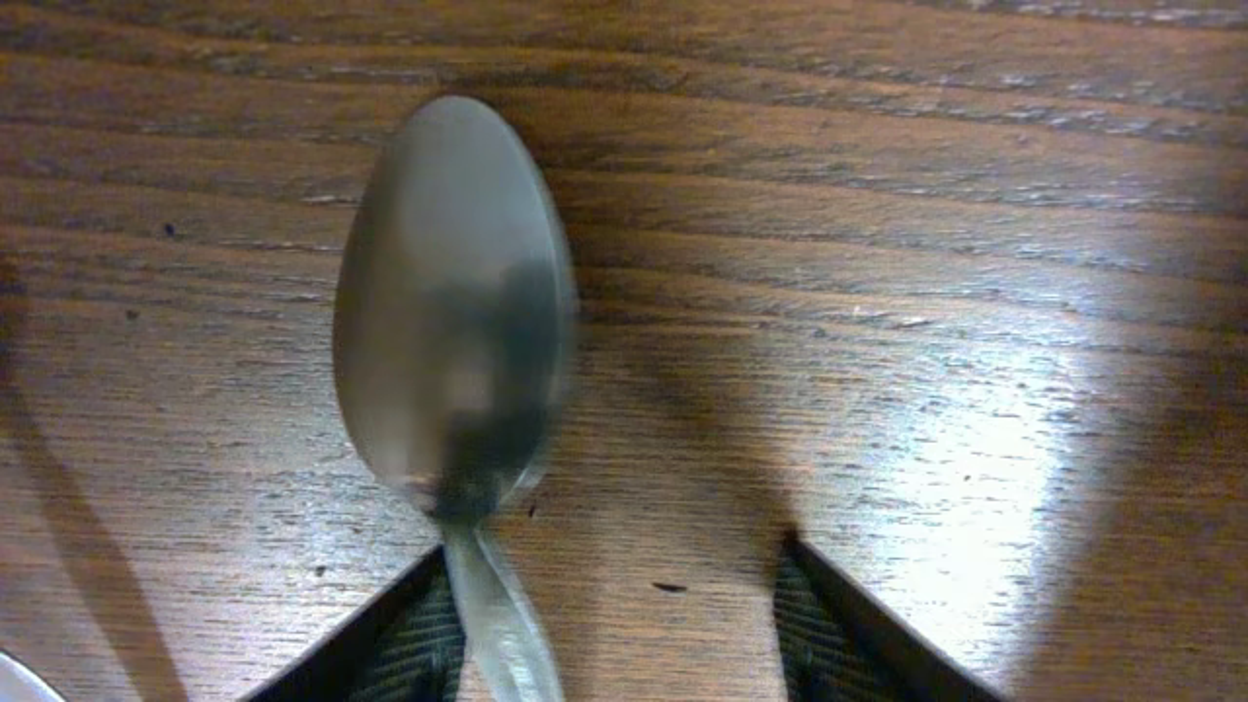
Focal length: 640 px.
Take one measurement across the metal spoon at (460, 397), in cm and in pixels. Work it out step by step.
True size: about 2.8 cm
Opposite edges: (337, 394), (559, 401)
Size in pixels = sqrt((559 - 337)^2 + (401 - 394)^2) = 222 px
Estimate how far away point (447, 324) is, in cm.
7.1
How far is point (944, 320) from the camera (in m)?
0.077
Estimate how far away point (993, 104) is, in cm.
6.6
